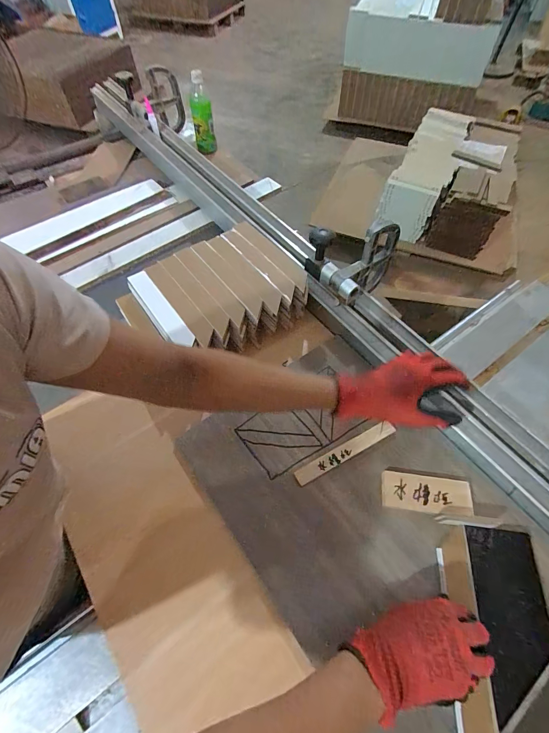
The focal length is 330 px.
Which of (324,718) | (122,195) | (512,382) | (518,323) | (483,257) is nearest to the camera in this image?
(324,718)

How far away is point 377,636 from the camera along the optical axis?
35.3cm

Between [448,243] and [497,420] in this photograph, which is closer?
[497,420]

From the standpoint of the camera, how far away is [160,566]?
465 millimetres

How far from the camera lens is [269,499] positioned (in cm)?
49.8

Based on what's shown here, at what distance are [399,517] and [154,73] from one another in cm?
128.4

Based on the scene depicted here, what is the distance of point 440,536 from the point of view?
0.46 m

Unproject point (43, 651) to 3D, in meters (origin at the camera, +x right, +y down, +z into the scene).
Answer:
(-0.299, 0.368, 0.431)

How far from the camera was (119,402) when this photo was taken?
576 millimetres

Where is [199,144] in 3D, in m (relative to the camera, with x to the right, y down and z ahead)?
(-0.243, -0.725, 1.090)

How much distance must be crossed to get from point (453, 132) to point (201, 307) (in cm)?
209.3

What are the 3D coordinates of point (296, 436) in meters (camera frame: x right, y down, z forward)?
(0.037, 0.115, 0.549)

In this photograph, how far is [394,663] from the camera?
13.20 inches

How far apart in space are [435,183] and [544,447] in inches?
62.74

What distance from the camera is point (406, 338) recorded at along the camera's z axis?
1.967 ft

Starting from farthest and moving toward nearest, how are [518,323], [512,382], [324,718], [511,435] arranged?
[518,323] > [512,382] > [511,435] > [324,718]

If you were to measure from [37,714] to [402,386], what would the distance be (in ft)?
1.97

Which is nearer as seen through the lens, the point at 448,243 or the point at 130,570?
the point at 130,570

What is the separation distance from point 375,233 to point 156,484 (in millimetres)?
542

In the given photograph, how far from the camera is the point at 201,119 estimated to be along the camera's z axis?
1040 millimetres

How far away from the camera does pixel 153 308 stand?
0.61 meters

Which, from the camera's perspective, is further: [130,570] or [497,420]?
[497,420]

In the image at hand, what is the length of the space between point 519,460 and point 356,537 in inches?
10.60
